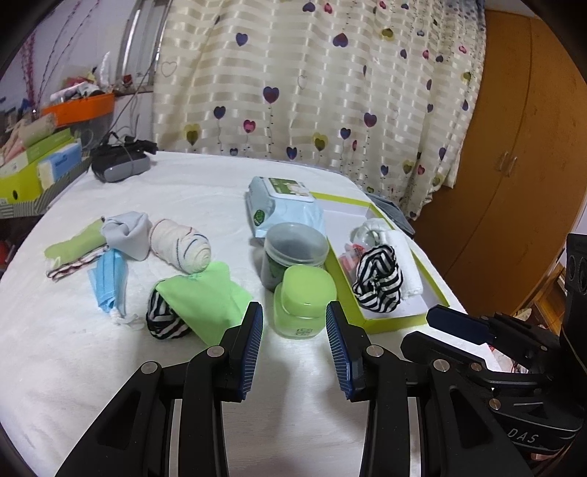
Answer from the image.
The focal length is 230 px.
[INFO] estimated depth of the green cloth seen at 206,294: 19.0 cm.
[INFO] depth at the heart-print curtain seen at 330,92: 66.6 cm.
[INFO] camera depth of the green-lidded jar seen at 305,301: 17.9 cm.
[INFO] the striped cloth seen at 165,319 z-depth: 16.6 cm.
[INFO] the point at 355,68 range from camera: 59.0 cm.
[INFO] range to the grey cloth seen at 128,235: 18.6 cm.
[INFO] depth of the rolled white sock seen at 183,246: 21.9 cm.
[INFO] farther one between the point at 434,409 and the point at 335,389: The point at 335,389.
